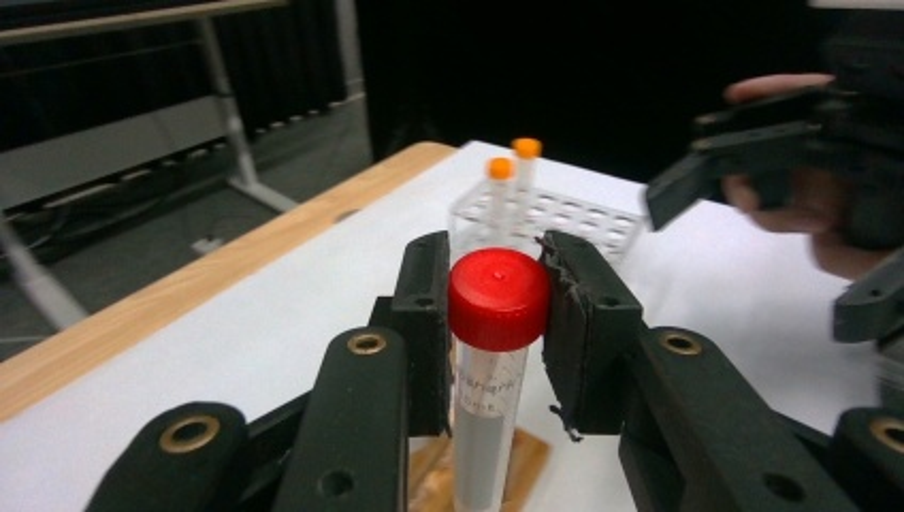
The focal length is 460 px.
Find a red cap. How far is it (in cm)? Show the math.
Pixel: (497, 280)
Edge pixels: (498, 248), (498, 350)
Size in pixels = 350 - 248 = 102 px
Real size ≈ 2.1 cm
Distance = focal length * real size / size in pixels = 460 * 2.1 / 102 = 9.5 cm
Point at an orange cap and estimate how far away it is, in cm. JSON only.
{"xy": [525, 144], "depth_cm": 40.8}
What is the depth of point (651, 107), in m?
0.951
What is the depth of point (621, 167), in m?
1.054
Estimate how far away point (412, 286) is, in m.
0.078
